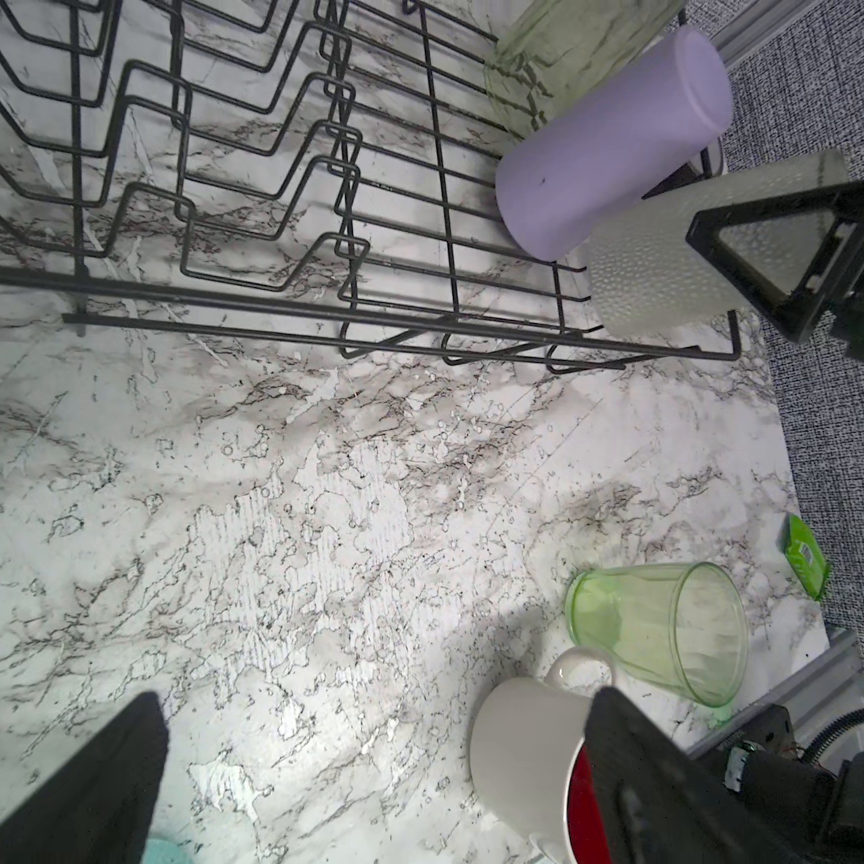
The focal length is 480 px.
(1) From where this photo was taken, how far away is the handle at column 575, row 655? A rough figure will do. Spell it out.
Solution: thirty-three centimetres
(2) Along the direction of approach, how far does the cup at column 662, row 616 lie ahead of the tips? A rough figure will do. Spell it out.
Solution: sixteen centimetres
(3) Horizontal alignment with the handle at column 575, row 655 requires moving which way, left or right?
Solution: right
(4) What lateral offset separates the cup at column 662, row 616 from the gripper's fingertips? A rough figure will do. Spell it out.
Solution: right by eighteen centimetres
